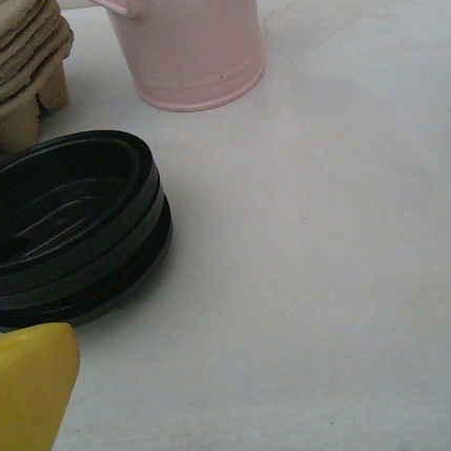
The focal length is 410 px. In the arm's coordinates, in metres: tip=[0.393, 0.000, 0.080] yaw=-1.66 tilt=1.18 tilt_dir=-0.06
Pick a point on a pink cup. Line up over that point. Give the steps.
Pink cup: at (180, 3)
Where the gripper would land: (294, 418)
Gap right in the image: about -0.052 m
Gap up in the image: about 0.177 m
Image right, in the arm's axes = (cos(yaw), sin(yaw)) = (cos(-1.66), sin(-1.66)) = (-0.089, -0.996)
Image up, in the arm's axes = (-sin(yaw), cos(yaw)) = (0.996, -0.089)
Move = gap right * image right + gap up * image up = -0.052 * (-0.089, -0.996) + 0.177 * (0.996, -0.089) = (0.181, 0.036) m
Goal = tip + move = (0.393, 0.000) + (0.181, 0.036) = (0.574, 0.036) m
Length of the move = sqrt(0.181^2 + 0.036^2) = 0.185 m
Already lined up (within 0.02 m)? 0.185 >= 0.02, so no
